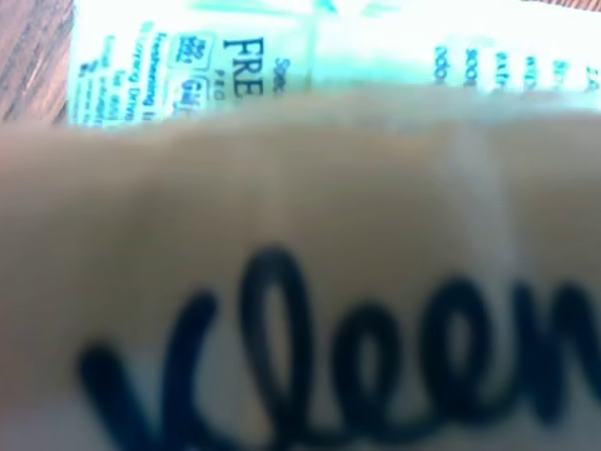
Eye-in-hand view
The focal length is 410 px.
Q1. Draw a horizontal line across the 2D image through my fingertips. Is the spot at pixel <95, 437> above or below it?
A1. The spot at pixel <95, 437> appears below the fingertips in the 2D image.

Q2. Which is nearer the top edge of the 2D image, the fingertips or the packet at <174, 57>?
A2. The packet at <174, 57> is nearer the top of the 2D image than the fingertips.

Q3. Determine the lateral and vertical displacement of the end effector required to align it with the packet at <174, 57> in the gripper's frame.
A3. The move is 47 mm left and 64 mm up.

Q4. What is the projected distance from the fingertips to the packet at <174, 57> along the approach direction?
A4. About 68 mm, forward only.

